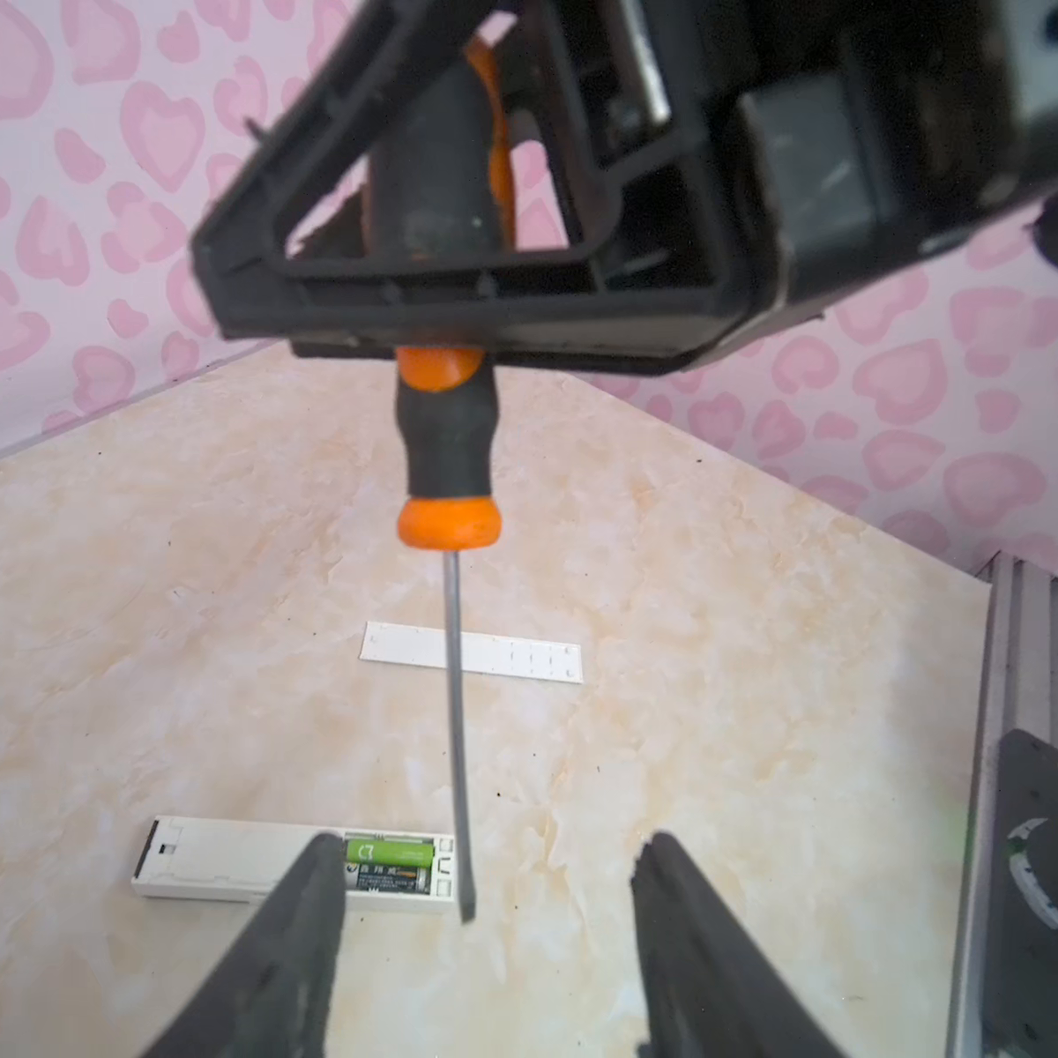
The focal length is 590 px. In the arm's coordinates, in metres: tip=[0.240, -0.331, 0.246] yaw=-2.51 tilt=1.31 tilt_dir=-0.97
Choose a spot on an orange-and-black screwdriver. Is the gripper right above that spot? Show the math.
Orange-and-black screwdriver: at (447, 439)
Spot straight below the gripper: below the picture
Gap right in the picture: about -0.011 m
Gap up in the picture: about 0.050 m
Picture right, in the arm's axes = (cos(yaw), sin(yaw)) = (cos(-2.51), sin(-2.51)) = (-0.807, -0.590)
Picture up, in the arm's axes = (-sin(yaw), cos(yaw)) = (0.590, -0.807)
Move = gap right * picture right + gap up * picture up = -0.011 * (-0.807, -0.590) + 0.050 * (0.590, -0.807) = (0.038, -0.034) m
Target = tip + move = (0.240, -0.331) + (0.038, -0.034) = (0.278, -0.365) m
Distance to move = sqrt(0.038^2 + (-0.034)^2) = 0.051 m
Lined up (within 0.02 m)? 0.051 >= 0.02, so no
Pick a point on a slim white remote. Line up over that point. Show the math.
Slim white remote: at (231, 860)
Spot straight below the gripper: below the picture
Gap right in the picture: about -0.096 m
Gap up in the picture: about 0.077 m
Picture right, in the arm's axes = (cos(yaw), sin(yaw)) = (cos(-2.51), sin(-2.51)) = (-0.807, -0.590)
Picture up, in the arm's axes = (-sin(yaw), cos(yaw)) = (0.590, -0.807)
Move = gap right * picture right + gap up * picture up = -0.096 * (-0.807, -0.590) + 0.077 * (0.590, -0.807) = (0.123, -0.005) m
Target = tip + move = (0.240, -0.331) + (0.123, -0.005) = (0.363, -0.336) m
Distance to move = sqrt(0.123^2 + (-0.005)^2) = 0.123 m
Lined up to begin with (within 0.02 m)? 0.123 >= 0.02, so no
